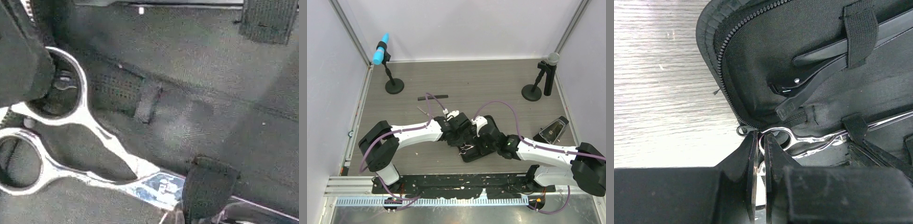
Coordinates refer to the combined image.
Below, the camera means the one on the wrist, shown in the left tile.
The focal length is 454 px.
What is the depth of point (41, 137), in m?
0.17
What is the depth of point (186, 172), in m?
0.16
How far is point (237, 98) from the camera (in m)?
0.16
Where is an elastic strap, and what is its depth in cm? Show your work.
Position in the image: (211, 183)
Opposite edges: (184, 185), (229, 200)
Span in the image = sqrt((229 - 184)^2 + (200 - 185)^2) = 47 px
Real span ≈ 1.6 cm
Distance = focal length * real span / span in the image = 454 * 1.6 / 47 = 15.5 cm
